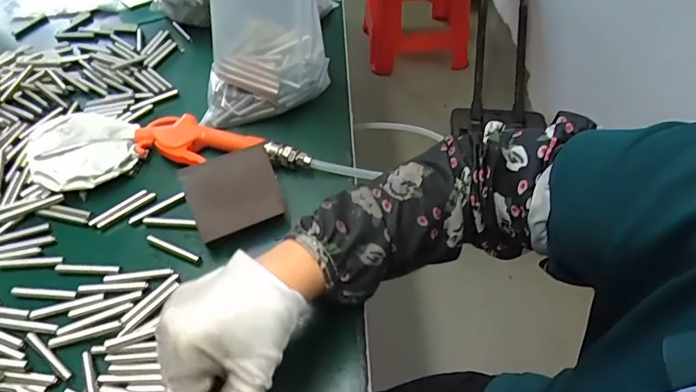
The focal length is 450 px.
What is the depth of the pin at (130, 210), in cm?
43.3
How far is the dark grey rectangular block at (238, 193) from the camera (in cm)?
39.2
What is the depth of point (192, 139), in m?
0.47
